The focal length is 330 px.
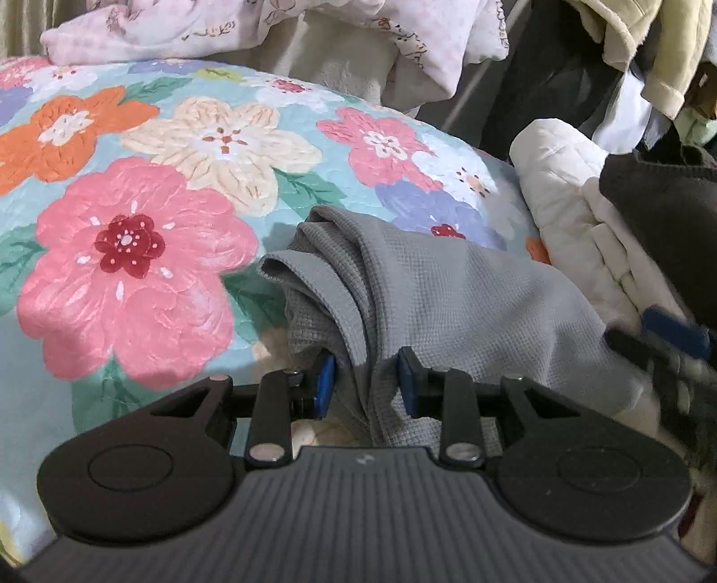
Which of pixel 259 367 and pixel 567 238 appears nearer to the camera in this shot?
pixel 259 367

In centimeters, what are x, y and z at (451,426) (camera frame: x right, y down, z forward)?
(2.1, 3.4, 7.0)

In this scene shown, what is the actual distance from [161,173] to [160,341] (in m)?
0.133

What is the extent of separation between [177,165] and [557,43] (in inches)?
34.25

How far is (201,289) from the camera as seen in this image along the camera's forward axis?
169mm

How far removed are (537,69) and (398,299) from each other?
0.812 metres

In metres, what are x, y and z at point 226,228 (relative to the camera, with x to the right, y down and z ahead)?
(-0.087, -0.033, 0.201)

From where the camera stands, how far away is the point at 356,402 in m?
0.141

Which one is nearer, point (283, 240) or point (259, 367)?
point (259, 367)

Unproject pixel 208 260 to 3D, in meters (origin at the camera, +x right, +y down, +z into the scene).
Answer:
(-0.090, -0.011, 0.182)

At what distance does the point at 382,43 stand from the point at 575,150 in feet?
1.325

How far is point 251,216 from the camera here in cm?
21.6

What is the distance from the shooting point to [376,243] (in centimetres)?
16.3

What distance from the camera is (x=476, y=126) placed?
80.8cm

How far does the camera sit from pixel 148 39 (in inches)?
11.55

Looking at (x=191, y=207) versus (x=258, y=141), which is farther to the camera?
(x=258, y=141)

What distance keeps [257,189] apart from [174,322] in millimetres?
122

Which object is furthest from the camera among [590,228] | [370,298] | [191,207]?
[590,228]

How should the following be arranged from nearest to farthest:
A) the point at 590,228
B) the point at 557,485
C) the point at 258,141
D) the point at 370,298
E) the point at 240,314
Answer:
the point at 557,485 → the point at 370,298 → the point at 240,314 → the point at 258,141 → the point at 590,228

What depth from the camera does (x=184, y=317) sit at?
0.511 ft

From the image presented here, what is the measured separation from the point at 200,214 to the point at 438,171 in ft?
0.918

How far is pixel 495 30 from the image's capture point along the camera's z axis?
1.735 ft

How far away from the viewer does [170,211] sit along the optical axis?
0.620ft
